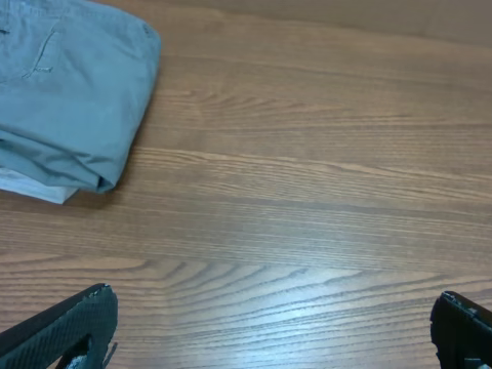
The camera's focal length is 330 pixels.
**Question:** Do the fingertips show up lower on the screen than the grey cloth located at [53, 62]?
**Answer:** yes

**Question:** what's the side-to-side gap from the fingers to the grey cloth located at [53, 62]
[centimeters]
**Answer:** left: 26.2 cm

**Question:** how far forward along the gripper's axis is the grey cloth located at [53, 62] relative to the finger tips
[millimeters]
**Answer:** around 340 mm

